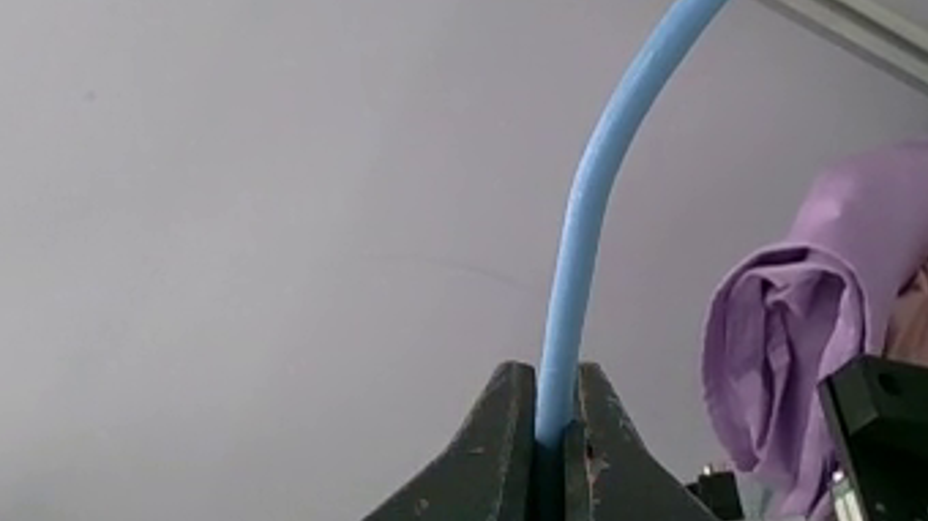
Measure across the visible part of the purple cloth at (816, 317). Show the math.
True span ≈ 22.2 cm
Opposite edges: (732, 457), (924, 139)
Apparent span = √((924 − 732)² + (457 − 139)²) = 371 px
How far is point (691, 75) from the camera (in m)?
0.813
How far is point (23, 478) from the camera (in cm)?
77.7
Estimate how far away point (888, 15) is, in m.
0.787
